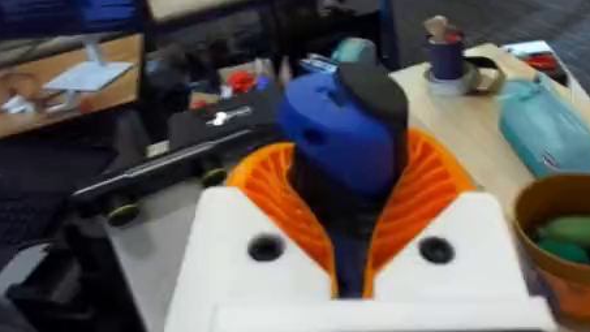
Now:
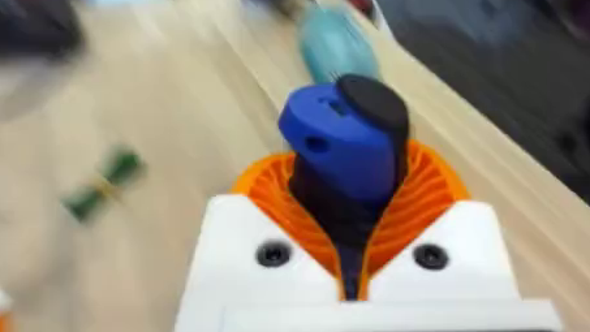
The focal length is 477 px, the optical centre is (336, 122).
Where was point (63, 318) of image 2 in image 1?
out of view
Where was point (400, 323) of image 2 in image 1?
on the gripper
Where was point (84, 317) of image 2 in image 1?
out of view
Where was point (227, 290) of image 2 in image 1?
on the gripper
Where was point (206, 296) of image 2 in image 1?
on the gripper
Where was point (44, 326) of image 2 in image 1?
out of view
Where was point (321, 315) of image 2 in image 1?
on the gripper
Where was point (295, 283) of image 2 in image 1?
on the gripper
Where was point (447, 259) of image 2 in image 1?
on the gripper
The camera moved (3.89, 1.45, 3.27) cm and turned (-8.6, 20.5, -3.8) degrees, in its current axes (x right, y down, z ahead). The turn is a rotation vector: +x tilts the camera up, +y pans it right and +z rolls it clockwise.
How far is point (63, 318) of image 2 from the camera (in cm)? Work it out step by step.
Same point in image 1: out of view, so can't triangulate
Depth by eye ~ 39.6 cm
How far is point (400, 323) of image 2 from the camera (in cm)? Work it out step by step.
Same point in image 1: it moves with the camera, so can't triangulate
Depth by eye ~ 9.8 cm
